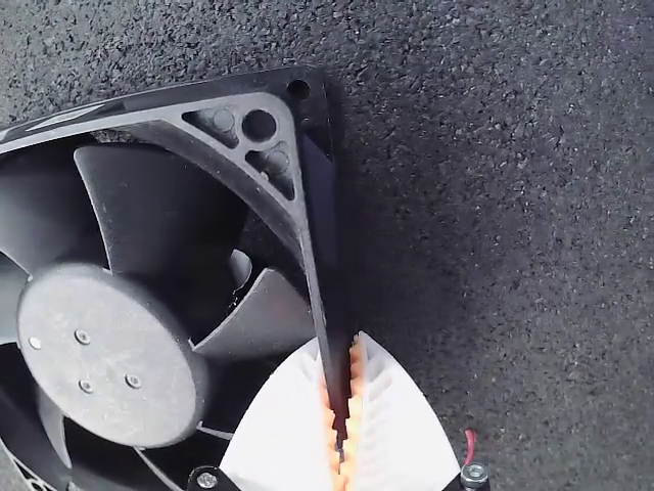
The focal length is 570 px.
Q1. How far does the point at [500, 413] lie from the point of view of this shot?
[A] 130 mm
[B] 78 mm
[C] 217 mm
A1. [A] 130 mm

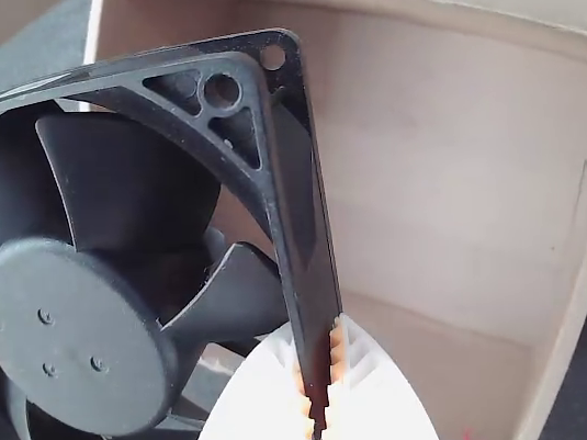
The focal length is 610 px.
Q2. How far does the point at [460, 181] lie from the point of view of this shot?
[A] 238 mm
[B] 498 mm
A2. [A] 238 mm

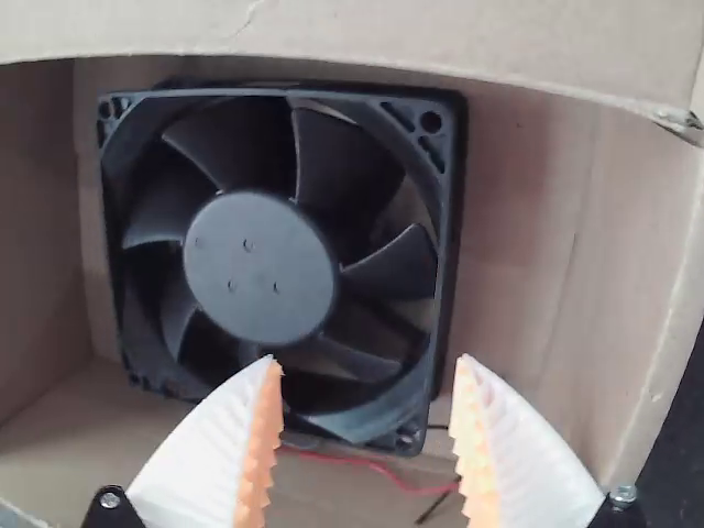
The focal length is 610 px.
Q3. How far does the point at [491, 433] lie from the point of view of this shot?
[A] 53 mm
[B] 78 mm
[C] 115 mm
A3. [C] 115 mm

